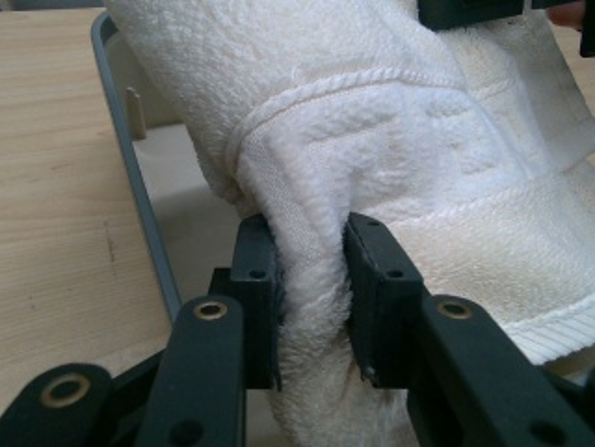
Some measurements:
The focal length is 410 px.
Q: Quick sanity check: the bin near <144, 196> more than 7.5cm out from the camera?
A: Yes.
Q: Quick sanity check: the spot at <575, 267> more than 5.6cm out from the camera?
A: Yes.
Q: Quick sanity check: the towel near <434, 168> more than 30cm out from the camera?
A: No.
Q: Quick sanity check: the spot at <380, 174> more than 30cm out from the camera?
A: No.
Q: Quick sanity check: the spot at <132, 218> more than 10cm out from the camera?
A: Yes.
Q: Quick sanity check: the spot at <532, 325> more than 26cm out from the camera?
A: No.
